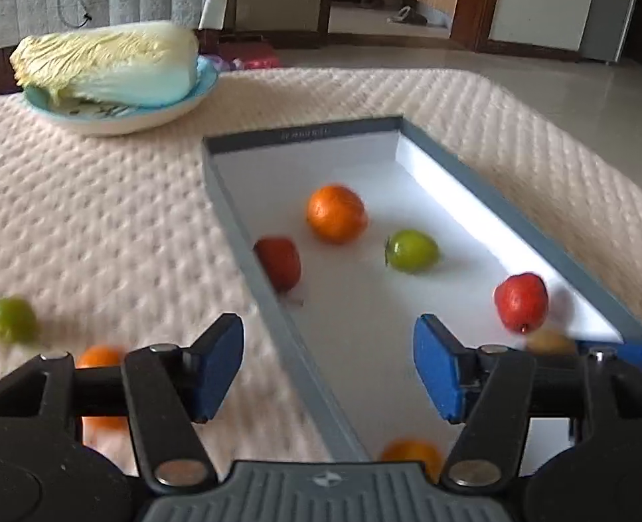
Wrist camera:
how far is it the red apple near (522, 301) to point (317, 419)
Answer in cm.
13.1
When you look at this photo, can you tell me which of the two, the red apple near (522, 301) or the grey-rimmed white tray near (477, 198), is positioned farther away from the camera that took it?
grey-rimmed white tray
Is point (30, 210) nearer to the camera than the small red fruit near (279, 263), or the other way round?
small red fruit near (279, 263)
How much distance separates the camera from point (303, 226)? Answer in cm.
33.3
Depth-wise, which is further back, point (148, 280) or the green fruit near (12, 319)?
point (148, 280)
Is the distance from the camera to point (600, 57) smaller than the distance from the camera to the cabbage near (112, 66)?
Nope.
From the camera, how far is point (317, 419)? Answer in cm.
21.0
